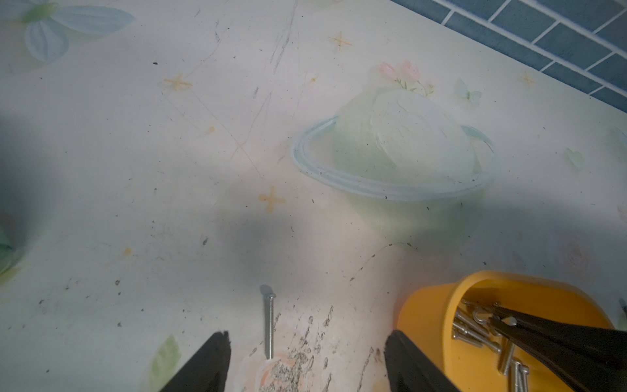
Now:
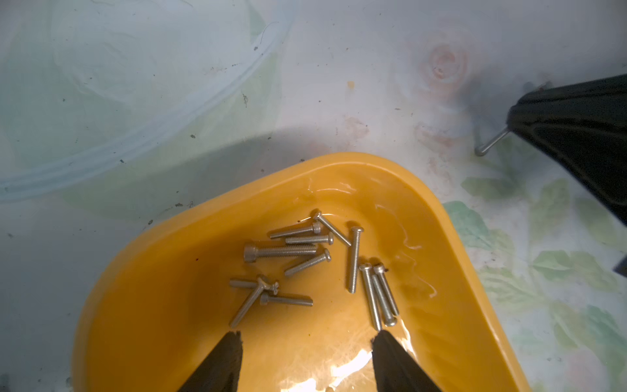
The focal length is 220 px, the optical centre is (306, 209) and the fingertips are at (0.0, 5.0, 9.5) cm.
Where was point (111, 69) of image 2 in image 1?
[396, 144]
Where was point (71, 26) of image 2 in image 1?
[384, 110]
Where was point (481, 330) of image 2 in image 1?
out of view
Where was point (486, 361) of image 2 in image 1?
out of view
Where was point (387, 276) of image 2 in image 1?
[527, 378]
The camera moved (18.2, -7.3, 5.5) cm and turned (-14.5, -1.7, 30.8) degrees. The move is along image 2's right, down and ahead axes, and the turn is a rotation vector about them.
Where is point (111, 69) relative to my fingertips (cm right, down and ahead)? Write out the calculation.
Match in image 1: (396, 144)
Lens distortion: small
Without the rotation = (396, 144) rotated by (14.5, 1.7, -30.8) degrees = (348, 31)
Parallax in x = 348 - 111 = 237 px
Pixels from centre = 348 - 306 = 42 px
Depth = (focal length × move right - pixels from centre × move ahead) / parallax = (220 × 18.2 - 42 × 5.5) / 237 = (4004 - 231) / 237 = 3773 / 237 = 15.9 cm
Right of the camera ≈ -14.1 cm
Down from the camera ≈ -9.5 cm
From the fingertips = (right, down, depth) - fingertips = (-14.1, -9.5, 15.9) - (0.0, 5.0, 9.5) = (-14.1, -14.5, 6.4) cm
Between the fingers? no
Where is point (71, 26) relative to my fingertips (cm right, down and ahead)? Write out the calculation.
Match in image 1: (384, 110)
Lens distortion: small
Without the rotation = (384, 110) rotated by (14.5, 1.7, -30.8) degrees = (316, -2)
Parallax in x = 316 - 71 = 245 px
Pixels from centre = 316 - 306 = 10 px
Depth = (focal length × move right - pixels from centre × move ahead) / parallax = (220 × 18.2 - 10 × 5.5) / 245 = (4004 - 55) / 245 = 3949 / 245 = 16.1 cm
Right of the camera ≈ -17.1 cm
Down from the camera ≈ -12.6 cm
From the fingertips = (right, down, depth) - fingertips = (-17.1, -12.6, 16.1) - (0.0, 5.0, 9.5) = (-17.1, -17.6, 6.6) cm
Between the fingers? no
